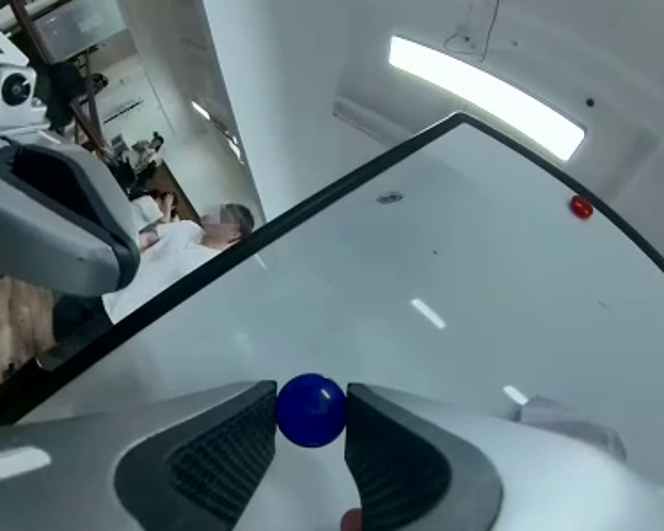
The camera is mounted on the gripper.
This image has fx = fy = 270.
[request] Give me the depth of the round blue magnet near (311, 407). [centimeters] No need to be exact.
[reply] 11 cm
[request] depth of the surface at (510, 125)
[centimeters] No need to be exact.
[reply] 122 cm
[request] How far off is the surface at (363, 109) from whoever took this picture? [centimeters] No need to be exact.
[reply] 287 cm
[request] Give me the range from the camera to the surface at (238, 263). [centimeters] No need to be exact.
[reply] 22 cm
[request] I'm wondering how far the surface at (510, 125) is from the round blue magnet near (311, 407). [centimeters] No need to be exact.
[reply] 170 cm
